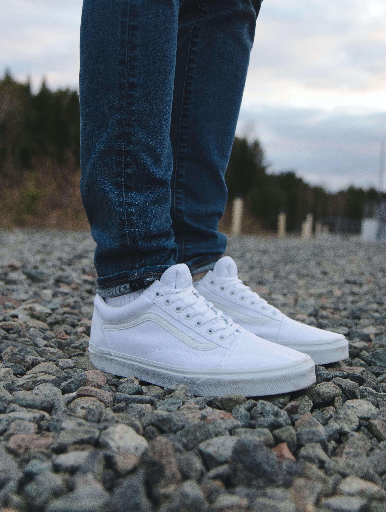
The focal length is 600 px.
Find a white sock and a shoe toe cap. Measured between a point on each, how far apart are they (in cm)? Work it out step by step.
White sock: pixel (123, 298), depth ≈ 80.0 cm
Shoe toe cap: pixel (259, 354), depth ≈ 74.0 cm
Difference across the image ≈ 18.7 cm
Depth difference = 80.0 - 74.0 = 6.0 cm
Distance = √(difference across the image² + depth difference²) = √(18.7² + 6.0²) = 19.6 cm
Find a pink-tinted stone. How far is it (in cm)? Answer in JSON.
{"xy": [28, 443], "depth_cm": 59.1}
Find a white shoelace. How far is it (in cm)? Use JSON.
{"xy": [200, 310], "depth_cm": 78.2}
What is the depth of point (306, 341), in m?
0.866
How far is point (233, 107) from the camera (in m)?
0.929
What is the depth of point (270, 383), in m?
0.726
